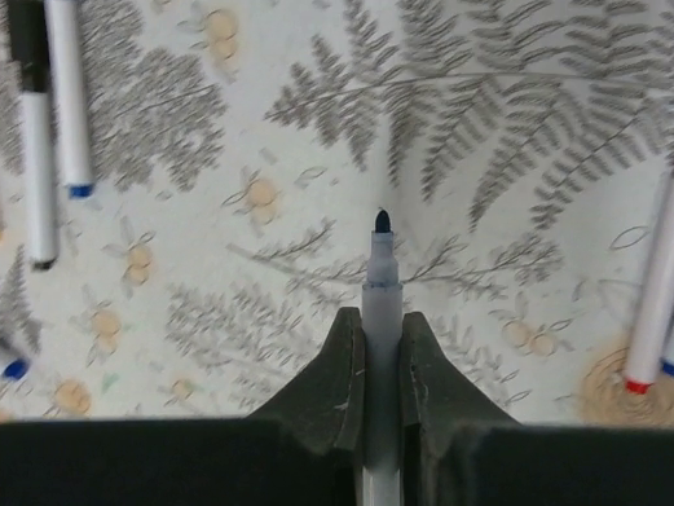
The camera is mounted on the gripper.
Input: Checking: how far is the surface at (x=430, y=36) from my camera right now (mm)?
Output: about 180 millimeters
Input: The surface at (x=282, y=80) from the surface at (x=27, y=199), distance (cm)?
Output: about 11.7 centimeters
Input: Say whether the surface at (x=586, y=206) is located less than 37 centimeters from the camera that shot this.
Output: yes
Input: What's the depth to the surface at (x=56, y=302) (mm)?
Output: about 253 millimeters
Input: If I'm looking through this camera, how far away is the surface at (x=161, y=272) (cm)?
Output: about 23.2 centimeters
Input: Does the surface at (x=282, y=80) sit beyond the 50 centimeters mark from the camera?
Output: no
